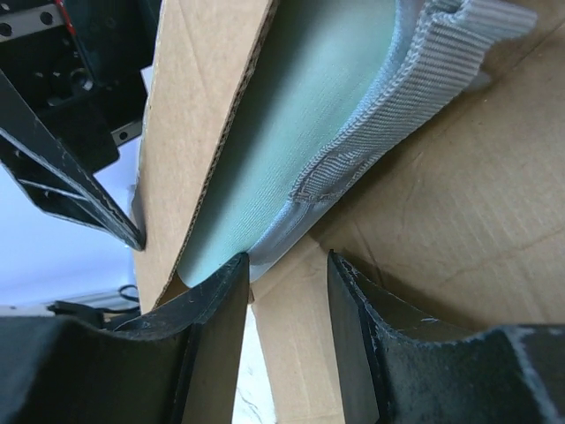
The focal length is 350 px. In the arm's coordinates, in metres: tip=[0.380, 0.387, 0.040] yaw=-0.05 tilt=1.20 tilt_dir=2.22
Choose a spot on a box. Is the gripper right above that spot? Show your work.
Box: at (455, 215)
Spot straight below the gripper: (286, 259)
Offset right in the picture ≈ 0.063 m
Offset up in the picture ≈ 0.021 m
Picture right, in the arm's axes = (cos(yaw), sin(yaw)) = (cos(-0.05), sin(-0.05)) = (0.999, -0.050)
Picture up, in the arm's axes = (-sin(yaw), cos(yaw)) = (0.050, 0.999)
Move = offset right × picture right + offset up × picture up = 0.063 × (0.999, -0.050) + 0.021 × (0.050, 0.999) = (0.064, 0.018) m
Goal = tip + move = (0.380, 0.387) + (0.064, 0.018) = (0.444, 0.405) m
Length of the move = √(0.064² + 0.018²) = 0.066 m
Lined up (within 0.02 m)? 0.066 ≥ 0.02, so no
